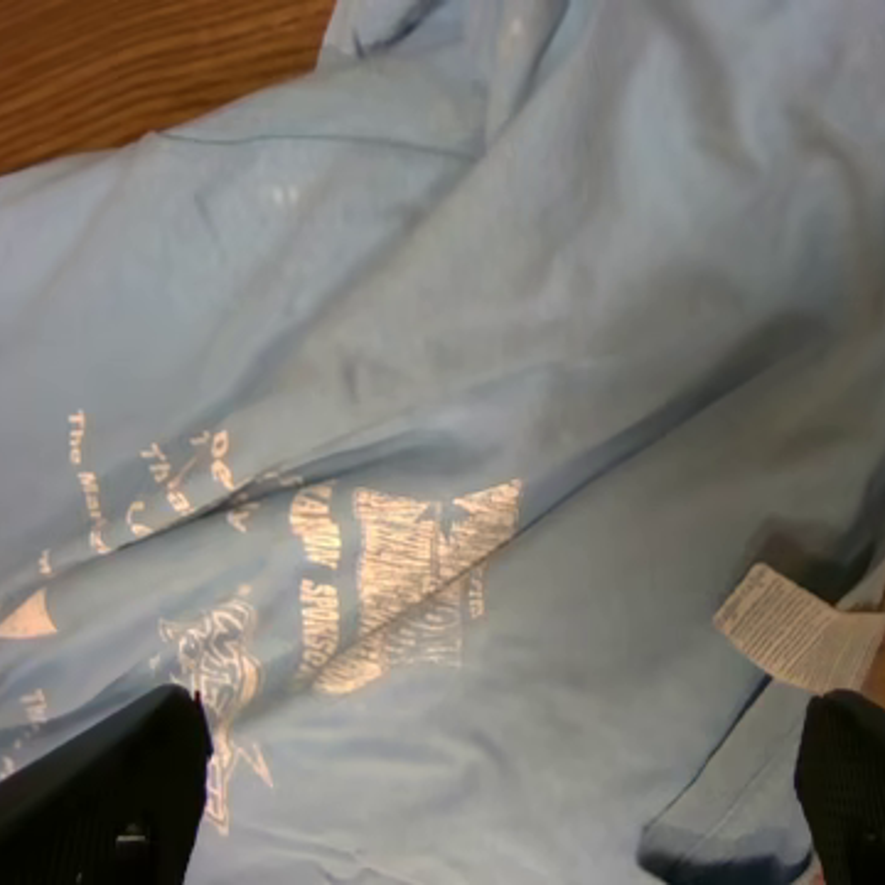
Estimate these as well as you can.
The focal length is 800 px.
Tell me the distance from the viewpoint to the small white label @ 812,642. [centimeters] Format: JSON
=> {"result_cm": 21.1}
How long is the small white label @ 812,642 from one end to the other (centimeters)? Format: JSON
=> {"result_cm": 4.1}
